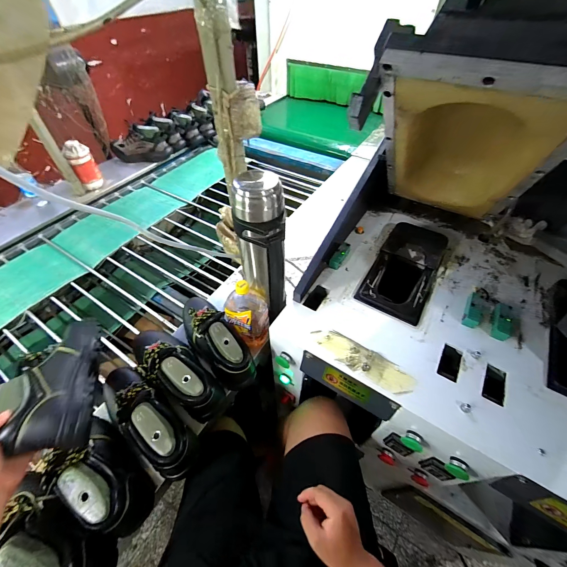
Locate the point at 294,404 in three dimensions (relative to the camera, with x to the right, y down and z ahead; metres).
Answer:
(0.036, 0.385, 0.869)

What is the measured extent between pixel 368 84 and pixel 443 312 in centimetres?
48.7

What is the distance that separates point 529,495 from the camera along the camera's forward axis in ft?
1.53

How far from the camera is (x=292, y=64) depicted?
6.247 ft

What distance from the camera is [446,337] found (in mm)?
586

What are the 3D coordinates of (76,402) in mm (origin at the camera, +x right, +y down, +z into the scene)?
(-345, 199, 455)

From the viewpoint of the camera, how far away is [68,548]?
1.373ft

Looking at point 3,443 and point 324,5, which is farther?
point 324,5

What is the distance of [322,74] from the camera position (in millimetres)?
1882

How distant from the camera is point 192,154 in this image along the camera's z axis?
5.046 ft

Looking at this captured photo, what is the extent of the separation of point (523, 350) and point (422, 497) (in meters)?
0.54

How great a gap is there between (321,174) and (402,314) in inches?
42.55

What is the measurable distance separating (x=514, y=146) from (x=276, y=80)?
205.1 centimetres

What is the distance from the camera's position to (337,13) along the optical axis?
1.63 metres

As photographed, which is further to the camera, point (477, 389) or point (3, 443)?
point (477, 389)

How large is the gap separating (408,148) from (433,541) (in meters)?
1.41

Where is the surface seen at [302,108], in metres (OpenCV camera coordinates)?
(0.147, -1.332, 2.075)

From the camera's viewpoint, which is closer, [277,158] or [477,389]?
[477,389]

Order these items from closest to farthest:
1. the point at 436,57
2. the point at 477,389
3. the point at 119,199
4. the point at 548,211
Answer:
1. the point at 436,57
2. the point at 477,389
3. the point at 548,211
4. the point at 119,199

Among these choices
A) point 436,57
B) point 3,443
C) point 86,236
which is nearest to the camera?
point 436,57

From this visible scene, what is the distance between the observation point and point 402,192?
80.4 centimetres

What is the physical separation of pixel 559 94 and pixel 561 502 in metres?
0.59

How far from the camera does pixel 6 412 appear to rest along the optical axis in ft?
1.36
